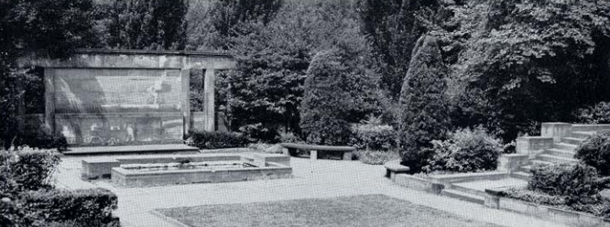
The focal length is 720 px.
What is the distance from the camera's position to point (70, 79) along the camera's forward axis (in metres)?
29.8

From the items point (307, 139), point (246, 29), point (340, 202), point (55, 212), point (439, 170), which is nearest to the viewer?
point (55, 212)

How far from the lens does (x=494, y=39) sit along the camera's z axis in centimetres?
2377

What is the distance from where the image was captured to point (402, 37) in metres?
34.4

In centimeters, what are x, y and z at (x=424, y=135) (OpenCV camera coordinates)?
(355, 64, 2147)

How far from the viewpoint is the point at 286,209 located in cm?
1598

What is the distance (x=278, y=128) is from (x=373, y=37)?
24.8 feet

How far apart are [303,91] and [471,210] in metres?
16.2

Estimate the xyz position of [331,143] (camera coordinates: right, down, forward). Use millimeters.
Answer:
(1023, 1167, 28312)

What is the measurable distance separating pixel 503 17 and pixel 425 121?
5.95 m

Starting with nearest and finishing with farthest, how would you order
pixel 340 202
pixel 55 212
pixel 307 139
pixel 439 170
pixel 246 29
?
pixel 55 212
pixel 340 202
pixel 439 170
pixel 307 139
pixel 246 29

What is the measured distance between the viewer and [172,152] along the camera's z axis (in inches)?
1135

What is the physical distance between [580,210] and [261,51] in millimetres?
19218

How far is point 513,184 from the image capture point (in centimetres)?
1894

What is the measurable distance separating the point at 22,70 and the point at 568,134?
67.1 ft

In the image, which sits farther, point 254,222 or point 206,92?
point 206,92

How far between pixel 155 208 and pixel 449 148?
9.16 m

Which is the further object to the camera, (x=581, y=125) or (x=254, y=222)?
(x=581, y=125)

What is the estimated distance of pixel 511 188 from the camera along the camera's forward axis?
54.7ft

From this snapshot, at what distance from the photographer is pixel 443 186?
61.2 ft

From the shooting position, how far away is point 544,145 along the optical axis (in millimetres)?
21125

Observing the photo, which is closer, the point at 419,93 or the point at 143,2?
the point at 419,93

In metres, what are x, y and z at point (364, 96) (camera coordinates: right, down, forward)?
(2.50, -0.72, 30.58)
